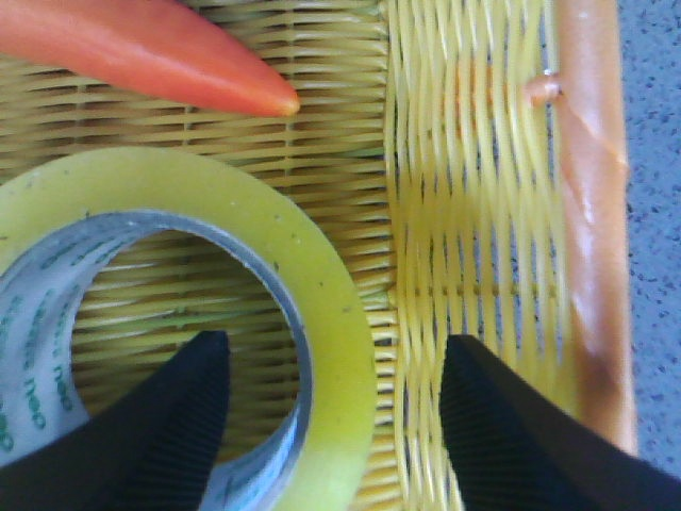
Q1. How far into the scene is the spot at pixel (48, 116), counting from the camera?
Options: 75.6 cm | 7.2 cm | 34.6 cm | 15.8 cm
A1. 15.8 cm

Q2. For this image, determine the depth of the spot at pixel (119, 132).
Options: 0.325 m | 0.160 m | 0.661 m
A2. 0.160 m

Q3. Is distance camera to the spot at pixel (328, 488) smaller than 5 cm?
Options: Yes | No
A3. No

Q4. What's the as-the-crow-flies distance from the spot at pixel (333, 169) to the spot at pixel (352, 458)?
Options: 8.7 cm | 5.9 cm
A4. 8.7 cm

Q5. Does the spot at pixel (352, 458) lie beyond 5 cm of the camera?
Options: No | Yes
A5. Yes

